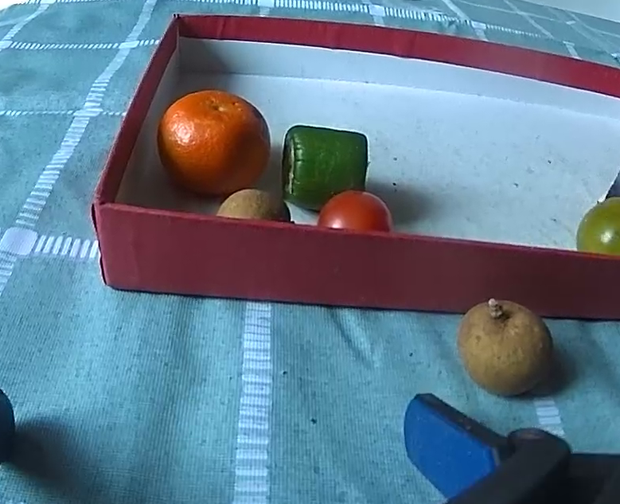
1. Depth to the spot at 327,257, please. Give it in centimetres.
Roughly 17.7 centimetres from the viewpoint.
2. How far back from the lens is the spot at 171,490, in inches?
I'd say 5.4 inches.
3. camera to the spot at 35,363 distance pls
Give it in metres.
I'd estimate 0.159 metres.
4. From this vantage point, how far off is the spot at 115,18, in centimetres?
Close to 39.9 centimetres.
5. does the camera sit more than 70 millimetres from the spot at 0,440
yes
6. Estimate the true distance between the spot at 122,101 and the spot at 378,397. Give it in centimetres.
About 20.8 centimetres.
